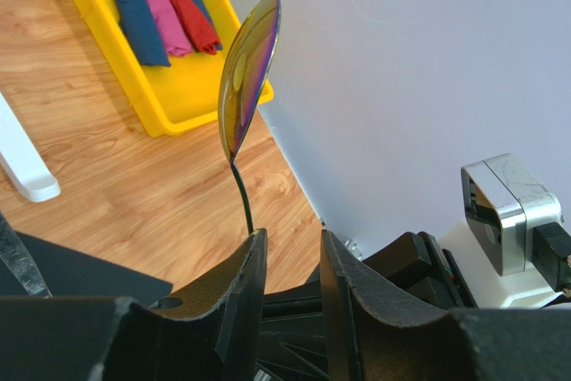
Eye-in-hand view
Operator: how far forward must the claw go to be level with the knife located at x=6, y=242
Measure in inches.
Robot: Roughly 3.7 in ahead of the tips.
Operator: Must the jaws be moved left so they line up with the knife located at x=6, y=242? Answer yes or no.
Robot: yes
